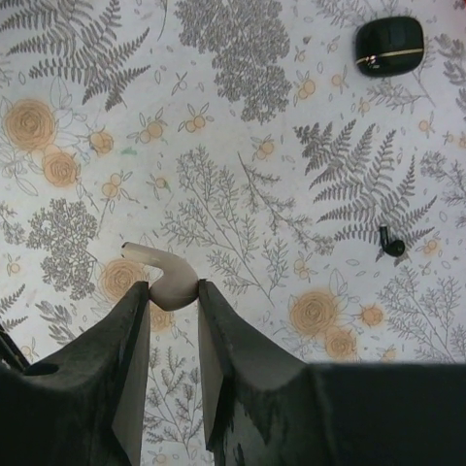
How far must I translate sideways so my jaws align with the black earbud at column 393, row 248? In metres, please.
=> right: 0.190 m
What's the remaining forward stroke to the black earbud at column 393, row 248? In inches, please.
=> 5.7 in
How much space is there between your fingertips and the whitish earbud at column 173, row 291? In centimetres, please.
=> 0.8 cm
